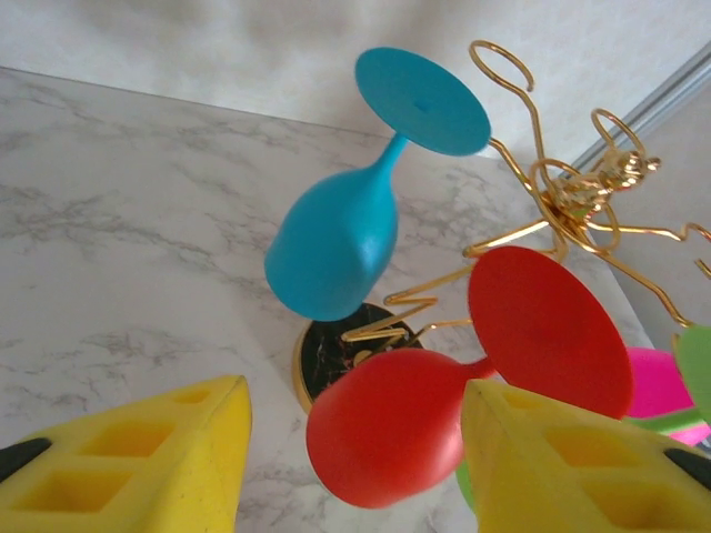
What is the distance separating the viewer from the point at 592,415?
0.073m

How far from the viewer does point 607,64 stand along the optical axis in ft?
2.226

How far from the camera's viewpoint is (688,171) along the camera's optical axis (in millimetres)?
736

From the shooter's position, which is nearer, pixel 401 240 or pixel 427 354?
pixel 427 354

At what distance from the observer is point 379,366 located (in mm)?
229

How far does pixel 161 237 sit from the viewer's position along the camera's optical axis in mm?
457

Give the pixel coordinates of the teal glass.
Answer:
(333,239)

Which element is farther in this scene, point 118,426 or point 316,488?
point 316,488

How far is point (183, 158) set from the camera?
0.523m

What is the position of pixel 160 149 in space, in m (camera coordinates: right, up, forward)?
(-0.231, 0.137, 0.515)

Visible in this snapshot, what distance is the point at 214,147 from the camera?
0.552 m

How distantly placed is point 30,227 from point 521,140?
2.479 feet

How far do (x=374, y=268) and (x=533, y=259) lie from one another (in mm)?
114

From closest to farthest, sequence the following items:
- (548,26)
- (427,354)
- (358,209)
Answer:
(427,354), (358,209), (548,26)

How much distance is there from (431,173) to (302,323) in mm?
372

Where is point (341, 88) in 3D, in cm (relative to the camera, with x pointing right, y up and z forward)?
(-1.7, 24.8, 60.9)

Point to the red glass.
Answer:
[389, 428]

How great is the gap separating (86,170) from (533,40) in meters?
0.598

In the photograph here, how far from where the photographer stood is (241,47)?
523 mm
